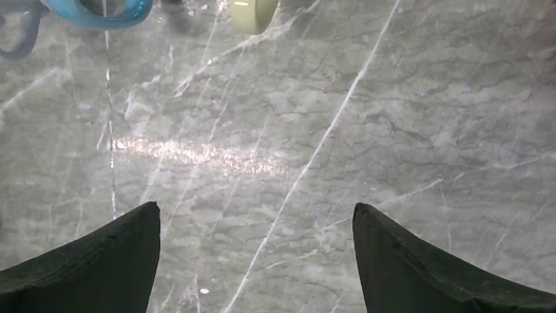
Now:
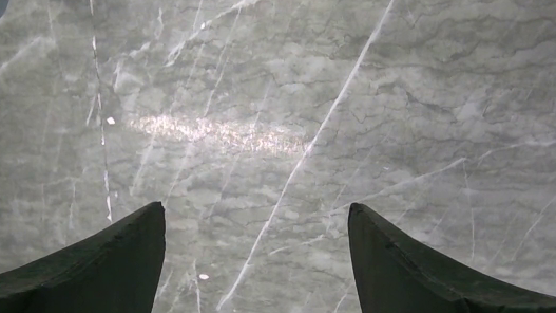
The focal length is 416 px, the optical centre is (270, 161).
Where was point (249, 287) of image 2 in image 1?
[247, 299]
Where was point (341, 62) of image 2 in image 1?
[333, 96]
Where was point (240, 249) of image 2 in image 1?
[239, 263]
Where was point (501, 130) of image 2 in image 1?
[472, 155]
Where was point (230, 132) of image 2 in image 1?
[232, 156]
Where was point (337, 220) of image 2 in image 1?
[329, 236]
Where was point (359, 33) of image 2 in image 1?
[348, 70]
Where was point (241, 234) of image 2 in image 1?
[240, 250]
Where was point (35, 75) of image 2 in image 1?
[49, 103]
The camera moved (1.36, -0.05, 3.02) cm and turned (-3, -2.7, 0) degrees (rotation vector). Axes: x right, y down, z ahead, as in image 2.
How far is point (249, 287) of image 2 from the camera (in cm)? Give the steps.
In image 1: (247, 299)
Lens distortion: small
Without the rotation = (247, 299) rotated by (3, 2.7, 0) degrees = (267, 275)
Parallax in x = 267 - 249 = 18 px
Pixels from centre = 267 - 270 = -3 px
Depth = (focal length * move right - pixels from centre * move ahead) / parallax = (416 * 1.36 - (-3) * 3.02) / 18 = (565.76 - (-9.06)) / 18 = 574.82 / 18 = 31.9 cm
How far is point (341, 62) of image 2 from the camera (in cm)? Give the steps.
In image 1: (333, 96)
Lens distortion: small
Without the rotation = (333, 96) rotated by (3, 2.7, 0) degrees = (354, 73)
Parallax in x = 354 - 341 = 13 px
Pixels from centre = 354 - 270 = 84 px
Depth = (focal length * move right - pixels from centre * move ahead) / parallax = (416 * 1.36 - 84 * 3.02) / 13 = (565.76 - 253.68) / 13 = 312.08 / 13 = 24.0 cm
